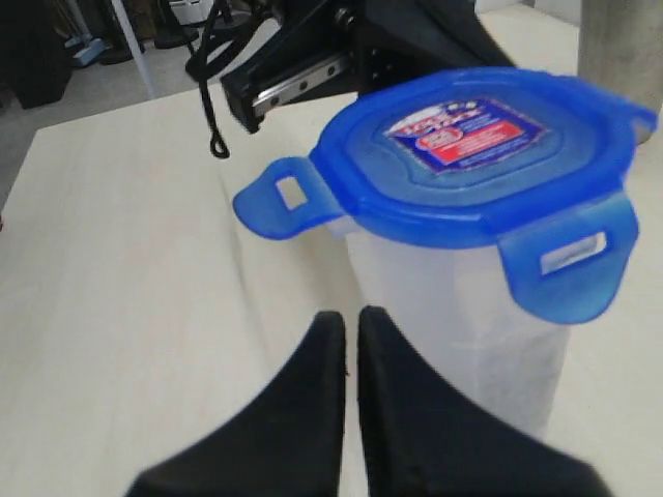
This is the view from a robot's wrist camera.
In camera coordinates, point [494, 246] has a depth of 12 centimeters.
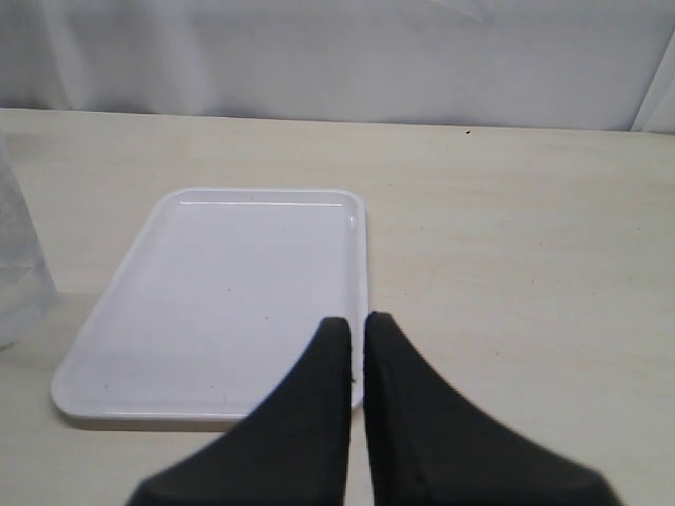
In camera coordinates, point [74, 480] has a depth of 29 centimeters.
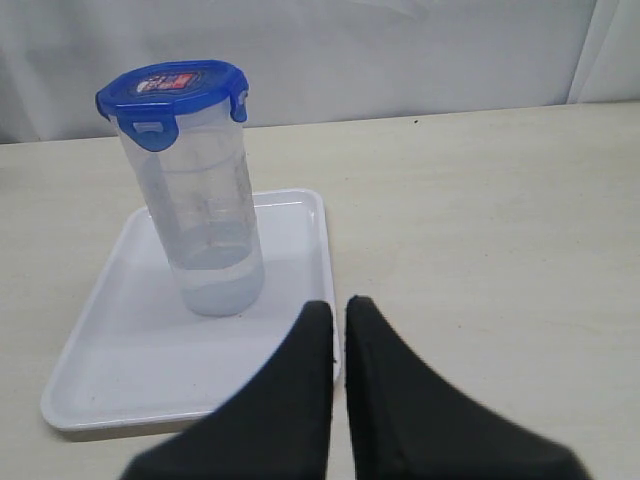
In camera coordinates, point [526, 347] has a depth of 34 centimeters.
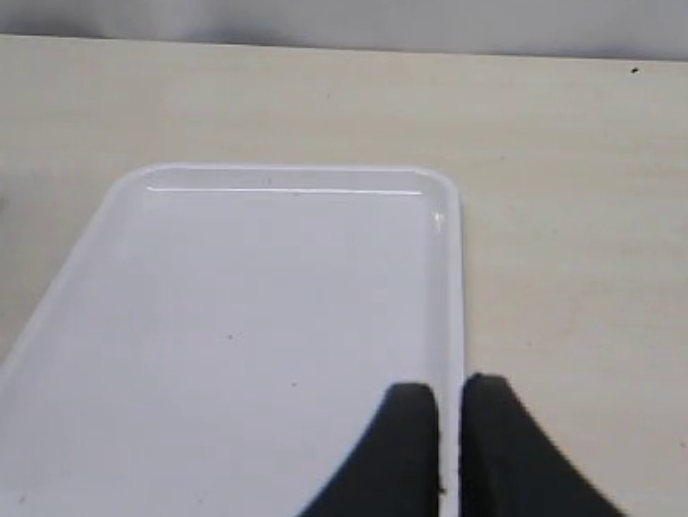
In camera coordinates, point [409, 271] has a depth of 46 centimeters.
